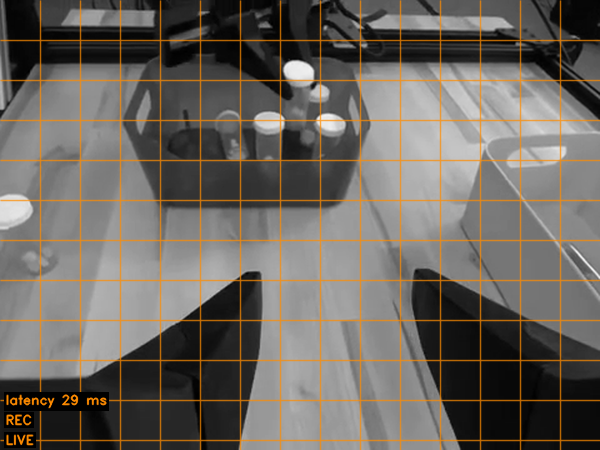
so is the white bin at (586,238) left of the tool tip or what nope
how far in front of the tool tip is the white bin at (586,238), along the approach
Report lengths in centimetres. 24.2 cm
